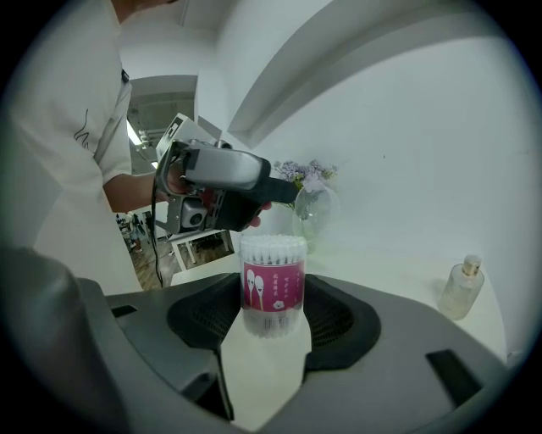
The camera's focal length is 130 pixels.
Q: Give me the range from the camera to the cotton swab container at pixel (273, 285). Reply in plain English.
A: In this image, the depth of the cotton swab container at pixel (273, 285) is roughly 7.6 centimetres.
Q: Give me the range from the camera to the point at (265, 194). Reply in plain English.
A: In this image, the depth of the point at (265, 194) is roughly 14.3 centimetres.
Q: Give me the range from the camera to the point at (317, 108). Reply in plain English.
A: In this image, the depth of the point at (317, 108) is roughly 38.7 centimetres.
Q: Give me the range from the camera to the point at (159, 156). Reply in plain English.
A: In this image, the depth of the point at (159, 156) is roughly 12.2 centimetres.
